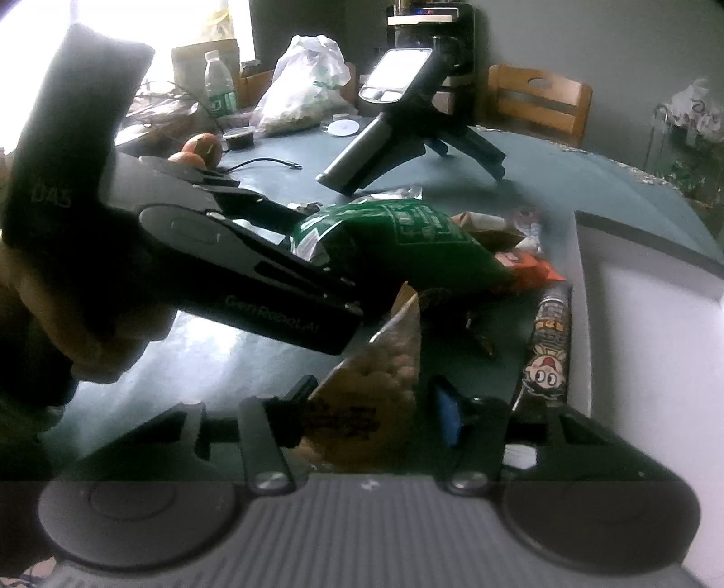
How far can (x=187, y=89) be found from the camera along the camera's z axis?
2.155ft

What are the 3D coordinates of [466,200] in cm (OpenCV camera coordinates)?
(10.2, -11.0, 33.7)

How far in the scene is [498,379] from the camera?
0.169m

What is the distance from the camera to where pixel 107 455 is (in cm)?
5.1

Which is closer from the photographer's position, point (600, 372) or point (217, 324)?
point (600, 372)

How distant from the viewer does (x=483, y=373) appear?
17.3cm

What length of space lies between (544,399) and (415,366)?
3.05 inches

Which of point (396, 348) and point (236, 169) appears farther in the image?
point (236, 169)

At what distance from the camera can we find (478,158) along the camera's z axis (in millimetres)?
332

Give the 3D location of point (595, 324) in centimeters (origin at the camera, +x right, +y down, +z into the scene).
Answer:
(15.2, 1.5, 19.0)

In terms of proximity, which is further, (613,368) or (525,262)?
(525,262)

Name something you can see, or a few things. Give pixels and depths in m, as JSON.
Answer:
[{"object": "long cartoon-print stick pack", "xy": [548, 348], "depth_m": 0.164}, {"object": "orange packet", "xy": [525, 267], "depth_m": 0.200}]

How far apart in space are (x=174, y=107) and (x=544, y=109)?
4.008ft

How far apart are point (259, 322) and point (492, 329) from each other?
0.143 m

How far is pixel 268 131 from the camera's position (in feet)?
2.048

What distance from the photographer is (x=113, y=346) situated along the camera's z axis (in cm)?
11.4

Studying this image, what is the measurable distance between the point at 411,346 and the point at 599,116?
4.909 feet

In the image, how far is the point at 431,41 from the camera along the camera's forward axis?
1085mm
